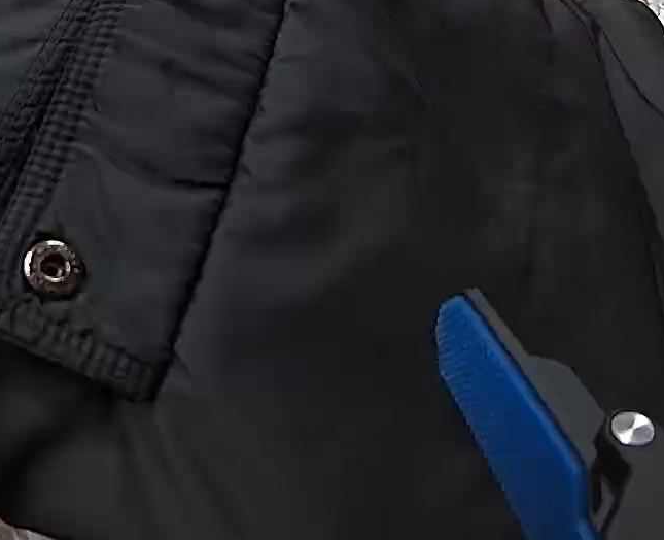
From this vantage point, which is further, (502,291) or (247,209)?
(502,291)

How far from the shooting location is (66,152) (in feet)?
0.397

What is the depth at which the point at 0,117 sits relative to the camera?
117 millimetres

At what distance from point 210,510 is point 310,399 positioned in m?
0.030

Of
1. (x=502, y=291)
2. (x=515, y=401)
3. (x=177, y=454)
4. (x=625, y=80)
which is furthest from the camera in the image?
(x=625, y=80)

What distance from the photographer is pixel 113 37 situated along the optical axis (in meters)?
0.130

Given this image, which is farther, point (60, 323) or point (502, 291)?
point (502, 291)

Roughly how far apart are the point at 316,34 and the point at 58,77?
0.209 ft

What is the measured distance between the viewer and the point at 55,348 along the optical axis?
0.109m

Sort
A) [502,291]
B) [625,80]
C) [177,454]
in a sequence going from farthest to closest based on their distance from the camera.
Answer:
[625,80] → [502,291] → [177,454]

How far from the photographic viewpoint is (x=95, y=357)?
11.2 cm

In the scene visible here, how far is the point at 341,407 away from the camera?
0.423ft

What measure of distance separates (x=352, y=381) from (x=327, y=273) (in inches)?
0.92

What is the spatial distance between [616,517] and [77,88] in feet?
0.417

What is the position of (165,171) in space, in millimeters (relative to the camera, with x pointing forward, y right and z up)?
(128, -35, 20)

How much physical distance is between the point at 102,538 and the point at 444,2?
0.162m

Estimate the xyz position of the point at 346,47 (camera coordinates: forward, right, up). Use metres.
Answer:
(0.151, 0.005, 0.054)

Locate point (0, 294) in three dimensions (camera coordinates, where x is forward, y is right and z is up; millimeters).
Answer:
(108, -61, -7)

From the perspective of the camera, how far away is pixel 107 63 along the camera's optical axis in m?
0.128

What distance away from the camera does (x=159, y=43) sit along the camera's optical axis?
13.3 centimetres

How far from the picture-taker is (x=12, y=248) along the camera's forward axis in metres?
0.112

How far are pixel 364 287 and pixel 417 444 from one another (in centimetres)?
3.7

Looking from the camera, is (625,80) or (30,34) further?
(625,80)
